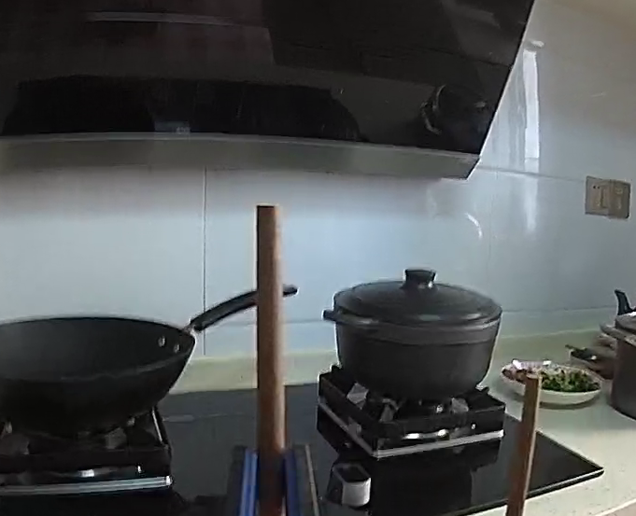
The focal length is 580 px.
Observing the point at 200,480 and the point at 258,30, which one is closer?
the point at 200,480

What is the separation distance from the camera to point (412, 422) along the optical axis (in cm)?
71.7

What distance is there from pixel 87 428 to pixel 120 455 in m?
0.05

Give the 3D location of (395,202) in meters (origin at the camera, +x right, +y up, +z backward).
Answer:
(0.149, 0.107, -1.102)

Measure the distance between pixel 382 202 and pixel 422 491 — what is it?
0.60 m

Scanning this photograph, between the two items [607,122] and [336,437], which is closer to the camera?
[336,437]

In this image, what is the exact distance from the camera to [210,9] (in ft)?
2.37

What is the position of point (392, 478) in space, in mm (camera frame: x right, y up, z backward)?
(93, -262, -654)

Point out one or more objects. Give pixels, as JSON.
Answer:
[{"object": "brown wooden chopstick", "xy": [270, 363]}]

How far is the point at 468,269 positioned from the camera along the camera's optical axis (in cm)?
118.5

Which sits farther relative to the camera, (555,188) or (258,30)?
(555,188)

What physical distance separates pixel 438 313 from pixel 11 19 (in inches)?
26.61

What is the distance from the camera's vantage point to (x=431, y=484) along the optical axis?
0.64 metres

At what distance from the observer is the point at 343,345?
775 millimetres

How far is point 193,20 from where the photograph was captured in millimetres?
724

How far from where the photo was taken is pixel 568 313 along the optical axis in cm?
131.5

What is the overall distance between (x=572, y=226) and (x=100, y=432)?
1127 millimetres

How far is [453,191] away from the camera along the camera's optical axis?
115.0cm
